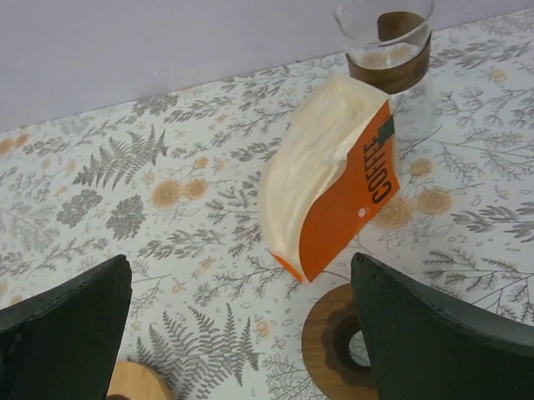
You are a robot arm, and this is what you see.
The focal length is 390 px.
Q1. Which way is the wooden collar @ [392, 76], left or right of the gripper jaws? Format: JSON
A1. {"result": "right"}

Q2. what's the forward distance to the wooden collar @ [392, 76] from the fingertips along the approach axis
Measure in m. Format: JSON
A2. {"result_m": 0.212}

